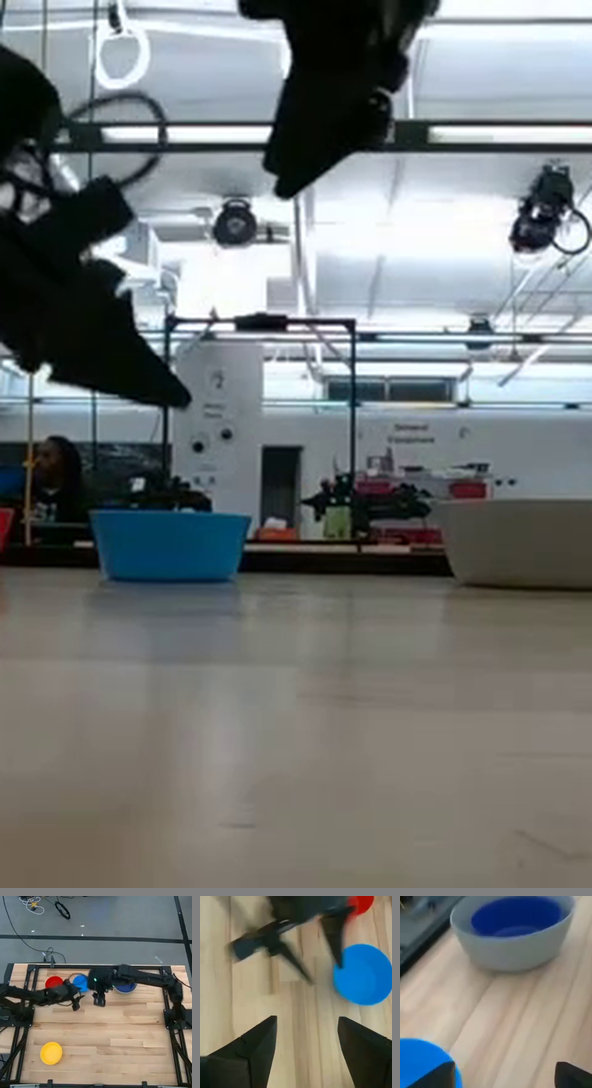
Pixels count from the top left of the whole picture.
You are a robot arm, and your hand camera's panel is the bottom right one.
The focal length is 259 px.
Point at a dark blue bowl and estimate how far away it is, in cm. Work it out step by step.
Pixel: (517, 914)
Endpoints: (471, 923), (562, 908)
Span in the image = sqrt((562 - 471)^2 + (923 - 908)^2) = 92 px
Actual span: about 12.3 cm
Depth = focal length * actual span / span in the image = 259 * 12.3 / 92 = 34.6 cm
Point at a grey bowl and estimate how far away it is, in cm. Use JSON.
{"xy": [507, 952], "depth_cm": 30.3}
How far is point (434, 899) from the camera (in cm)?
272.1
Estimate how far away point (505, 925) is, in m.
0.378
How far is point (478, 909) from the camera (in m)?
0.379
